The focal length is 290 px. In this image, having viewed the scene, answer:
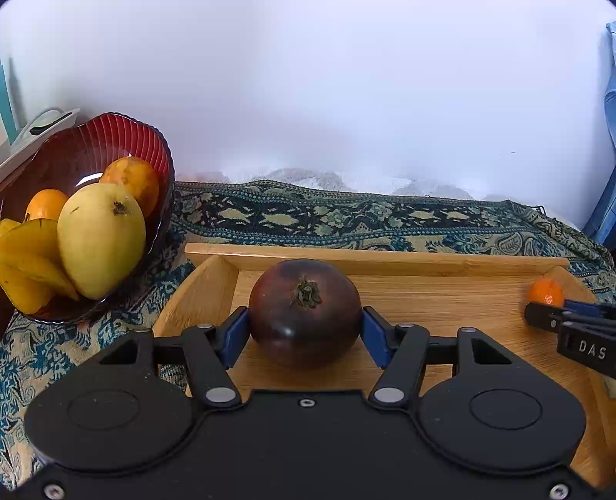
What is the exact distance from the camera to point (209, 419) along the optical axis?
5.1cm

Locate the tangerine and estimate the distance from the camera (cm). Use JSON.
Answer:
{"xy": [546, 290], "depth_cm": 17.0}

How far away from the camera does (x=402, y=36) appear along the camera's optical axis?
272mm

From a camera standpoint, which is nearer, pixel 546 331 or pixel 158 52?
pixel 546 331

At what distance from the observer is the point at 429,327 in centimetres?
18.4

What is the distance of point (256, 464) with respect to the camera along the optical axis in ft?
0.13

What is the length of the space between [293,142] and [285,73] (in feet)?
0.32

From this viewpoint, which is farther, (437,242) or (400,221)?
(400,221)

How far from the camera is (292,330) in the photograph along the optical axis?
12.9 cm

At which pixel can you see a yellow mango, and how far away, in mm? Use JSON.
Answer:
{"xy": [102, 239], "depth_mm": 154}

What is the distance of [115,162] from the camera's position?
215mm

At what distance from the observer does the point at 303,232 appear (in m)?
0.28

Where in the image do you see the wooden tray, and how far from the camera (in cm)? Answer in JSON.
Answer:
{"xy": [424, 265], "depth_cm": 21.5}

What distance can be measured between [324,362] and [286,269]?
52 millimetres

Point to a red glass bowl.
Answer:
(127, 135)

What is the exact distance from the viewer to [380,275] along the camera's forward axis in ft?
0.71

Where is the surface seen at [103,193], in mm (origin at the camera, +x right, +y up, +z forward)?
(-136, 33, 156)

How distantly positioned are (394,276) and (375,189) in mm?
188

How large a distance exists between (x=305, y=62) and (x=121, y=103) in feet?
0.92

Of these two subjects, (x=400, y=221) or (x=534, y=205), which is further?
(x=534, y=205)

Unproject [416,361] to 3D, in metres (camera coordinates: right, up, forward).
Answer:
(0.033, -0.035, 0.076)

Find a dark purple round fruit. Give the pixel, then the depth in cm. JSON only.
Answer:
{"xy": [304, 304], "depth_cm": 13.3}
